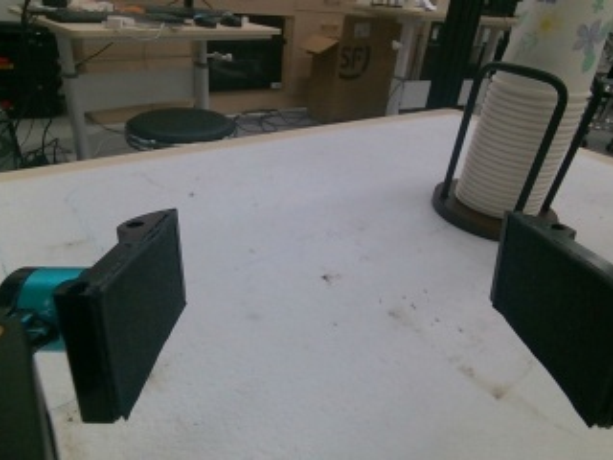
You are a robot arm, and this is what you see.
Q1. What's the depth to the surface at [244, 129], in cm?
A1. approximately 264 centimetres

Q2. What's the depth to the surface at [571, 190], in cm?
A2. approximately 46 centimetres

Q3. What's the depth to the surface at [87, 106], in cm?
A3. approximately 172 centimetres

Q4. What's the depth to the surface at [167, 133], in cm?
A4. approximately 113 centimetres

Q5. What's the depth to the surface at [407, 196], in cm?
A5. approximately 41 centimetres

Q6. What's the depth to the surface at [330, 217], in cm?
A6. approximately 35 centimetres

